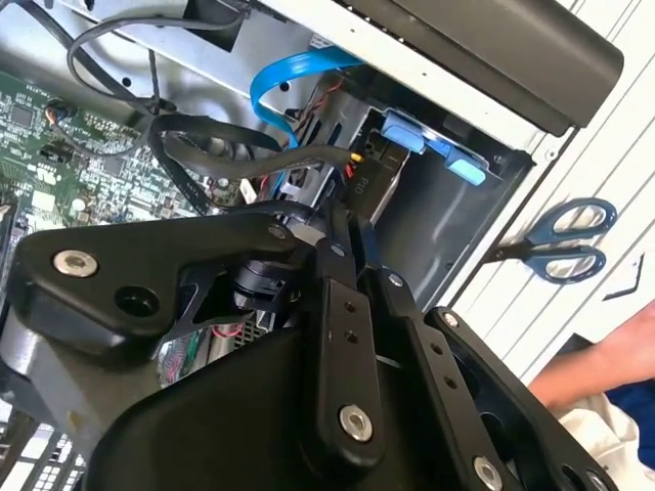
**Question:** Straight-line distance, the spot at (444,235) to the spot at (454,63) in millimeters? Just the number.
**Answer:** 91

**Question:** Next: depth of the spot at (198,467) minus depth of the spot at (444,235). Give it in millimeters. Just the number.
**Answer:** -149

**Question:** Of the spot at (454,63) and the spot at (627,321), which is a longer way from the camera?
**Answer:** spot at (627,321)

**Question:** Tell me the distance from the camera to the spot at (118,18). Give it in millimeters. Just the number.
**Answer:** 176

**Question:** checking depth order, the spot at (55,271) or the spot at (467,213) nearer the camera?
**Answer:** spot at (55,271)

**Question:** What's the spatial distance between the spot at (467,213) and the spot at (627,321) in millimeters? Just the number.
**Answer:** 551

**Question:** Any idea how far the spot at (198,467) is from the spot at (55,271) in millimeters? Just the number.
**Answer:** 40

